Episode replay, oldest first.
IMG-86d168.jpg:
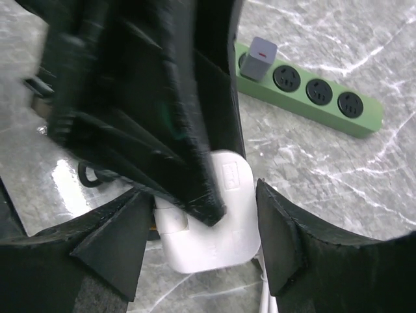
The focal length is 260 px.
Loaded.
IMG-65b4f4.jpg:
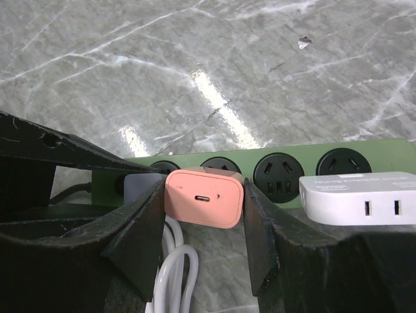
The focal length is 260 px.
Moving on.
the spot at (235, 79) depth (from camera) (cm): 24.2
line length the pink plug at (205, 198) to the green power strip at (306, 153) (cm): 8.9
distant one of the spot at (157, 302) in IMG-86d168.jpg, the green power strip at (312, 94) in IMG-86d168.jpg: green power strip at (312, 94) in IMG-86d168.jpg
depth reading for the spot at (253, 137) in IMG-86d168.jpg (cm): 31.5
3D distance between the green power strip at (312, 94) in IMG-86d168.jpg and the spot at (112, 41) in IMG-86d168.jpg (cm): 27.7
